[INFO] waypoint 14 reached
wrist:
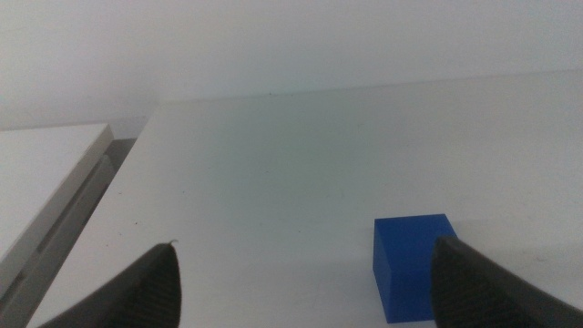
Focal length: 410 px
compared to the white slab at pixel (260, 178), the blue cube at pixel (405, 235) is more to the right in this shot.
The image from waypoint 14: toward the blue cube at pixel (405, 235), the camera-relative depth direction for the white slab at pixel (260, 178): closer
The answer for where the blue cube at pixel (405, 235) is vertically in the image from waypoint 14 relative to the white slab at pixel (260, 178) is down.
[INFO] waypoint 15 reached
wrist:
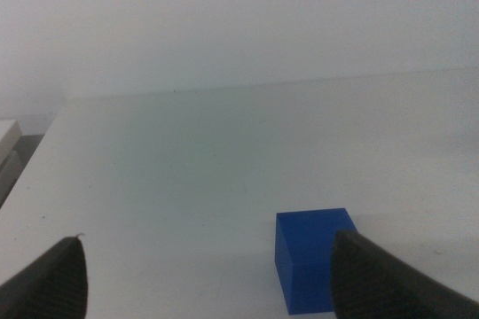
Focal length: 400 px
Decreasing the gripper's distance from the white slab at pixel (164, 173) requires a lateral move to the left.
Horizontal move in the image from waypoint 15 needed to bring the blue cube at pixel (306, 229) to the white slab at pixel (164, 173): left.
